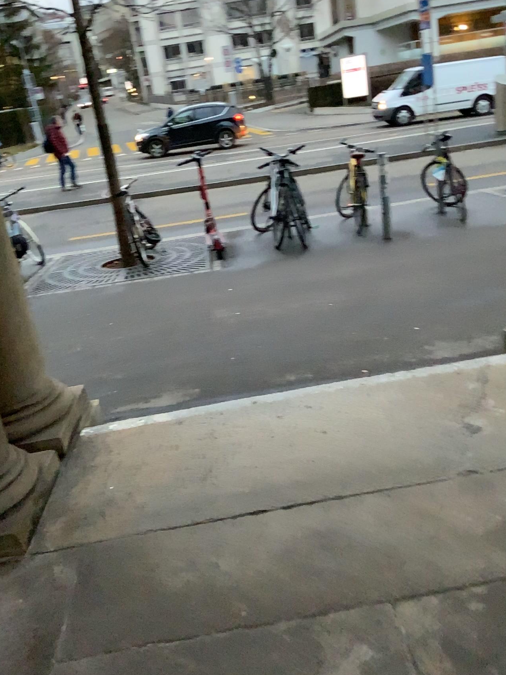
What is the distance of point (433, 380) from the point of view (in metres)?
3.06

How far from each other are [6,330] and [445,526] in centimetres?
201

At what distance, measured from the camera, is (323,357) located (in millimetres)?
4082

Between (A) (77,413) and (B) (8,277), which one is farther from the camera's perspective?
(A) (77,413)

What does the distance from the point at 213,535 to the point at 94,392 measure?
6.58ft

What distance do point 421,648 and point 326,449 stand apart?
1.04m

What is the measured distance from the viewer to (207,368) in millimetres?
4152

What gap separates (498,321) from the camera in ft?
13.9

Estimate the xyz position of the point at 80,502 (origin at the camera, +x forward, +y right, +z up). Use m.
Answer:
(2.54, -0.69, -0.66)

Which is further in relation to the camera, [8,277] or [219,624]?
[8,277]

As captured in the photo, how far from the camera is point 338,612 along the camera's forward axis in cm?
182

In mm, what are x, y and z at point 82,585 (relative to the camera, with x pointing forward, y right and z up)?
(2088, -554, -810)

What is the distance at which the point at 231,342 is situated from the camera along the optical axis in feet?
14.9

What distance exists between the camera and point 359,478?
2400 millimetres

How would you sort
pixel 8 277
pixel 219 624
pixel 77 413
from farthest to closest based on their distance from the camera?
pixel 77 413, pixel 8 277, pixel 219 624

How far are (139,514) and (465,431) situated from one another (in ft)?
4.42

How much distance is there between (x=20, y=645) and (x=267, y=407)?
151 centimetres

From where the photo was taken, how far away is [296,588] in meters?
1.93

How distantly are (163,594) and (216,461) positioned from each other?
762 millimetres

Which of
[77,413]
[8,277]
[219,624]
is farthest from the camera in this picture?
[77,413]

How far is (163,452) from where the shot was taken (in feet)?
9.30

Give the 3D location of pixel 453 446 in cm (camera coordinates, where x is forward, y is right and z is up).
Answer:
(250, 80, -43)
